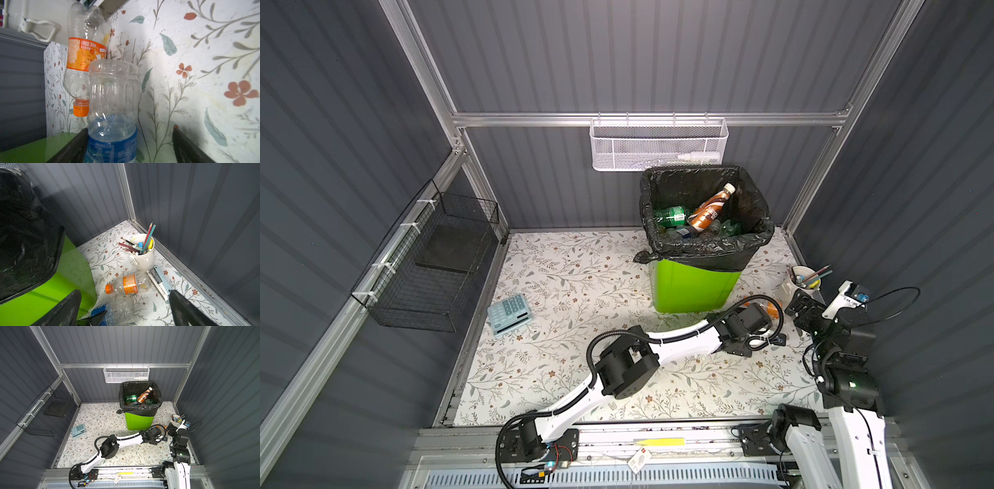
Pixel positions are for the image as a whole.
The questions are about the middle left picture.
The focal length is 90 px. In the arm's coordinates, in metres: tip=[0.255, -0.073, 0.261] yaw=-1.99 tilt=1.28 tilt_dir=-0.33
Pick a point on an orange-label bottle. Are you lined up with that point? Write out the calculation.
Orange-label bottle: at (128, 285)
Spot straight below the gripper: (147, 325)
Error right in the image ≈ -0.039 m
Error up in the image ≈ 0.088 m
Image right, in the arm's axes = (cos(yaw), sin(yaw)) = (cos(-1.99), sin(-1.99)) = (-0.407, -0.913)
Image up, in the arm's axes = (-sin(yaw), cos(yaw)) = (0.913, -0.407)
Move = error right × image right + error up × image up = -0.039 × (-0.407, -0.913) + 0.088 × (0.913, -0.407) = (0.096, 0.000) m
New position = tip + move = (0.255, -0.073) + (0.096, 0.000) = (0.351, -0.073) m
Distance to move = √(0.096² + 0.000²) = 0.096 m
Lined up (within 0.02 m)? 0.096 ≥ 0.02, so no
